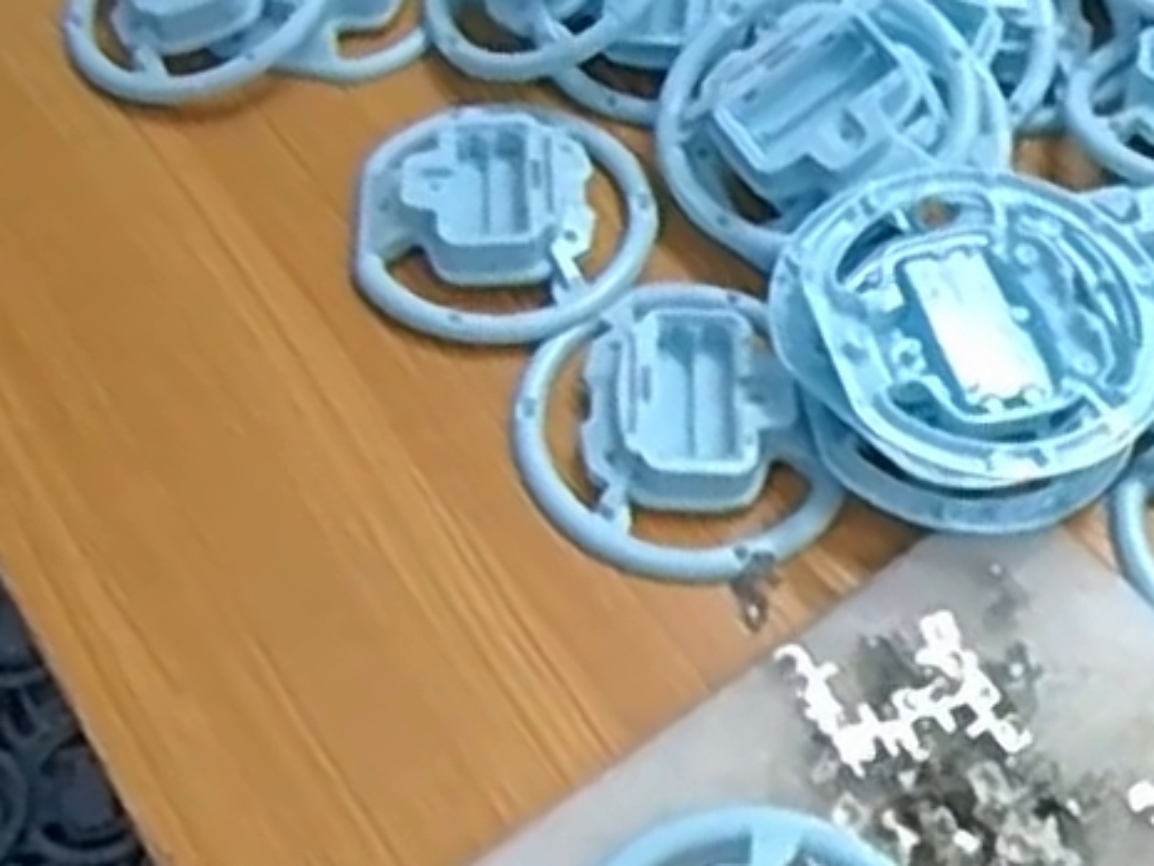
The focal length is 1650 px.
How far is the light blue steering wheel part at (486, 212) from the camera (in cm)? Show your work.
Edges: (353, 226), (659, 226)
True size ≈ 10.3 cm
Size in pixels = 659 − 353 = 306 px
Distance = focal length × true size / size in pixels = 1650 × 10.3 / 306 = 55.5 cm
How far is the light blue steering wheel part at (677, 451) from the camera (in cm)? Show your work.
Edges: (521, 484), (840, 486)
True size ≈ 9.7 cm
Size in pixels = √((840 − 521)² + (486 − 484)²) = 319 px
Distance = focal length × true size / size in pixels = 1650 × 9.7 / 319 = 50.2 cm
